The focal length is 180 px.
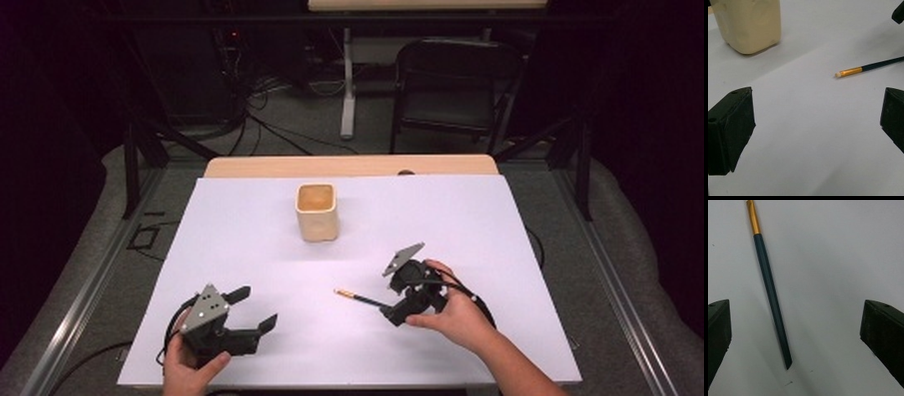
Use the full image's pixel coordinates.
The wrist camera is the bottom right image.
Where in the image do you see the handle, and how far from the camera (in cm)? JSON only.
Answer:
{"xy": [772, 296], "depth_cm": 14.0}

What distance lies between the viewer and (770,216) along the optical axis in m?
0.16

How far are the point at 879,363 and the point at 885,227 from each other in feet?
0.39

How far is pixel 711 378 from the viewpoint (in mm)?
66

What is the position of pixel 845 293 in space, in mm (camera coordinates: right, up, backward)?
(32, 4, -155)

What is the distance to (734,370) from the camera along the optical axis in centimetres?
12.7

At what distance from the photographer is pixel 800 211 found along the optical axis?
0.17 metres

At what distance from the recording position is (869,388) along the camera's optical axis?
0.467ft

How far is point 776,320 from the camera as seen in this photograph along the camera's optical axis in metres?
0.14

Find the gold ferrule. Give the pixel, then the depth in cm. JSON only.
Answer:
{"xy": [752, 218], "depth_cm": 14.9}

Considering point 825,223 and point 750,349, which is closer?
point 750,349

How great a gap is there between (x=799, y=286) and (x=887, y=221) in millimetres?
103

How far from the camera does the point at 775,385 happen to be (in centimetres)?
13.0

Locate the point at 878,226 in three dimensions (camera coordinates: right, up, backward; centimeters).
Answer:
(6.4, 6.5, -17.5)

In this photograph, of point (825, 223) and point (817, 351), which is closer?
point (817, 351)

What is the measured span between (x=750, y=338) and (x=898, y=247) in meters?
0.15

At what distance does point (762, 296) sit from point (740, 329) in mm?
31

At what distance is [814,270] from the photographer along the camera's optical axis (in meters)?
0.15

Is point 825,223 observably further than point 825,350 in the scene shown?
Yes
